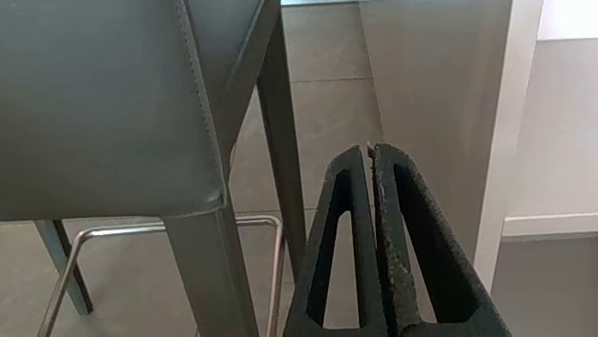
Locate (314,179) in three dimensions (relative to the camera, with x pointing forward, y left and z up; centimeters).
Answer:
(121.7, -3.7, -2.6)

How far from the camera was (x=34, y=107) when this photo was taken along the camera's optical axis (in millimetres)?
291

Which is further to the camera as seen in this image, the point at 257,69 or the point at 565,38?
the point at 565,38

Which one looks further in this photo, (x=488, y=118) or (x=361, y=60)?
(x=361, y=60)

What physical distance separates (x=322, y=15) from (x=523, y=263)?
4.716 ft

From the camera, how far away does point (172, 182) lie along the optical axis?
0.316 m

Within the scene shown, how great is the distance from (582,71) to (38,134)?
0.516 metres

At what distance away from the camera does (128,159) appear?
307 millimetres

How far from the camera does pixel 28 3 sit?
0.852 feet

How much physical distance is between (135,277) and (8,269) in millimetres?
260

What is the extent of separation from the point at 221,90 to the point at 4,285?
879 millimetres

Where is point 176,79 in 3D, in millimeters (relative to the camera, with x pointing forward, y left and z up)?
(283, 62, 45)

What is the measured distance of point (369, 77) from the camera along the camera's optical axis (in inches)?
62.90

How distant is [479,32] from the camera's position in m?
0.366

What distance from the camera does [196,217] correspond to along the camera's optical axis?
0.340m

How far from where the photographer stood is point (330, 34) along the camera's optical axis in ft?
6.157

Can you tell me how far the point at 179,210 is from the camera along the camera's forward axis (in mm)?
330

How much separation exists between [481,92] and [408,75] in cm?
36.3

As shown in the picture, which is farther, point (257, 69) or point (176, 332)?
point (176, 332)

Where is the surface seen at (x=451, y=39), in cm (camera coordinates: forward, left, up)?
(45.7, -12.9, 10.8)

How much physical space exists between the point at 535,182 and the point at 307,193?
0.780 metres

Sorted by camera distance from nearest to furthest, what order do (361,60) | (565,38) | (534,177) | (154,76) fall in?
(154,76), (534,177), (565,38), (361,60)

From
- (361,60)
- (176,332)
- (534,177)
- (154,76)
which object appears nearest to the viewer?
(154,76)
